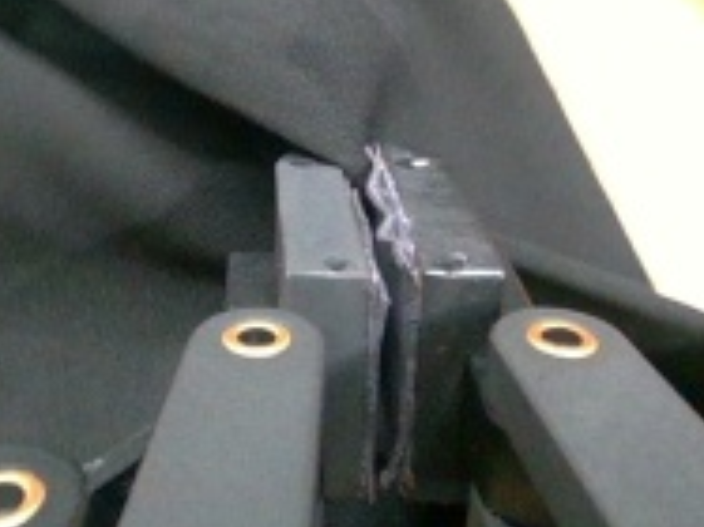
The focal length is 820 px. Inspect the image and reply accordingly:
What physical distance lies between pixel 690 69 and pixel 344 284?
142mm

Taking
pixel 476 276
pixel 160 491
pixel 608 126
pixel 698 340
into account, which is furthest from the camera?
pixel 608 126

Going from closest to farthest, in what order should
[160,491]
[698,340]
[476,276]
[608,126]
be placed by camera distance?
[160,491]
[476,276]
[698,340]
[608,126]

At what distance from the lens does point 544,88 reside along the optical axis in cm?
16.8

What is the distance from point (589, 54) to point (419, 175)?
94 mm

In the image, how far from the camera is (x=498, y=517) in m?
0.08

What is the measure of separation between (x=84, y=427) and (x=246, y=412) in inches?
2.81

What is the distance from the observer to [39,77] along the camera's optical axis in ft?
0.49

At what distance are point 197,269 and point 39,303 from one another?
0.03m

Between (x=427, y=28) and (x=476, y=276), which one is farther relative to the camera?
(x=427, y=28)

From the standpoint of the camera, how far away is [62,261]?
14.2 cm

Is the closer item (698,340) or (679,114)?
(698,340)

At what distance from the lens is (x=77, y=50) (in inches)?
6.08

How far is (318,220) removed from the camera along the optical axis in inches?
3.78

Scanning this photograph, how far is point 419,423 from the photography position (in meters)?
0.09

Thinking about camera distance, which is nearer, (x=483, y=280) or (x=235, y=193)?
(x=483, y=280)

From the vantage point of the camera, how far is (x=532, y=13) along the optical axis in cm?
18.5

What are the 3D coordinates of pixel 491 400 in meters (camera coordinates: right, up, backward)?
(0.012, -0.012, -0.077)

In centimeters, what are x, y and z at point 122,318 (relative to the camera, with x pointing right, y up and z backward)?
(-4.0, -0.9, -14.0)

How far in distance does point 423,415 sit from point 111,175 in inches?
3.31

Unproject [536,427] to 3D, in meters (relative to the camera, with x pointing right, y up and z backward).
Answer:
(0.014, -0.013, -0.067)

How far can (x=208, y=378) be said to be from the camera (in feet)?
0.23
